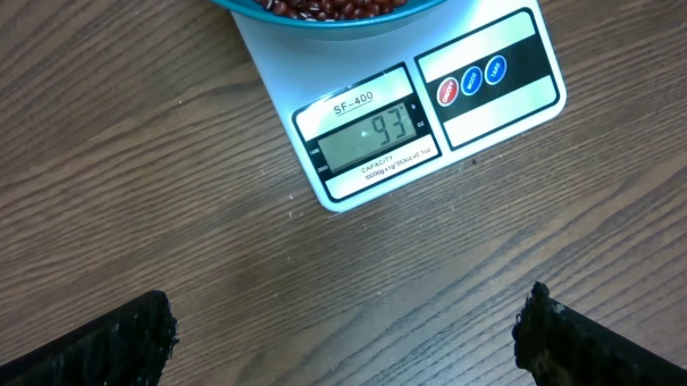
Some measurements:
Tell me if the tool tip is pointed at the scale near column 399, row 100 with no more than 5 centimeters of miss. True or false? true
do i go right to grab the display near column 376, row 134? True or false? true
Tell me the along-axis distance from the gripper's tips to the scale. (Unit: cm) No need to be exact. Digits only. 13
In the direction the gripper is pointing, how far off is the display near column 376, row 134? (Unit: cm) No need to be exact. Digits only. 13
